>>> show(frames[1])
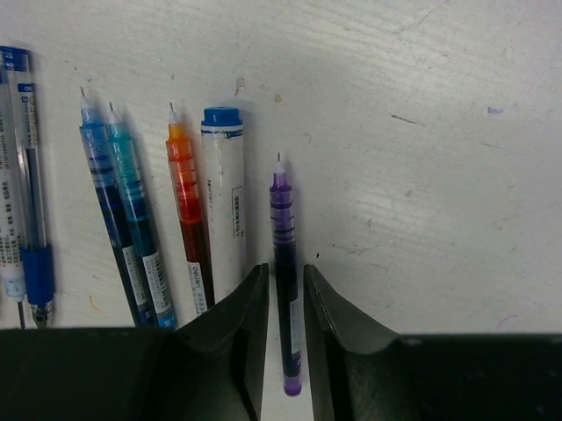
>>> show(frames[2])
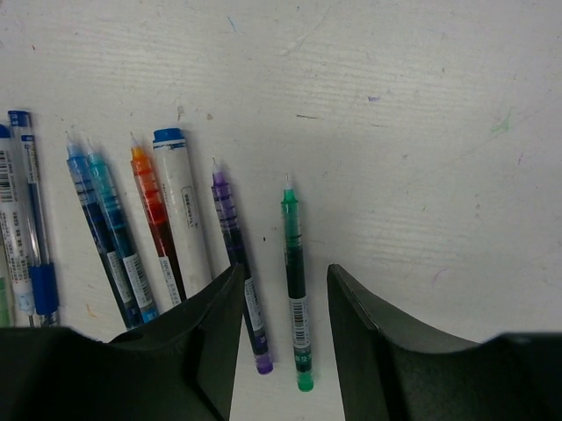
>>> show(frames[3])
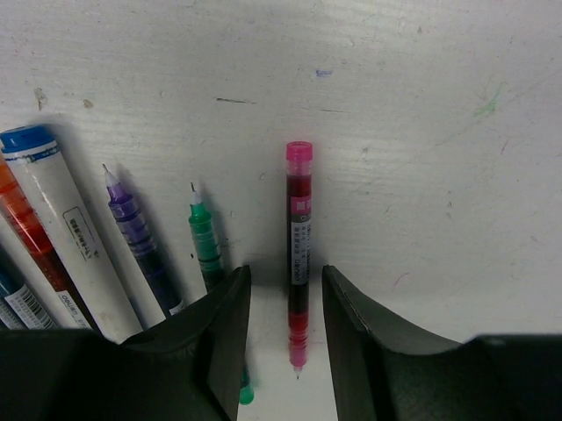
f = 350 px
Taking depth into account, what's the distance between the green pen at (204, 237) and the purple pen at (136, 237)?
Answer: Approx. 25 mm
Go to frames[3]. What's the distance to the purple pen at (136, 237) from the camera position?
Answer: Approx. 131 mm
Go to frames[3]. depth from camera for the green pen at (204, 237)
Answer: Approx. 133 mm
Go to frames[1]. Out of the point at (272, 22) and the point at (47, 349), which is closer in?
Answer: The point at (47, 349)
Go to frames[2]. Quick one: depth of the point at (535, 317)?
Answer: Approx. 181 mm
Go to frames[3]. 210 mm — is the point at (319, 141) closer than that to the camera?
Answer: Yes
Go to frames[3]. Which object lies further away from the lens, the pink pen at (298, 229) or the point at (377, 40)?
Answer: The pink pen at (298, 229)
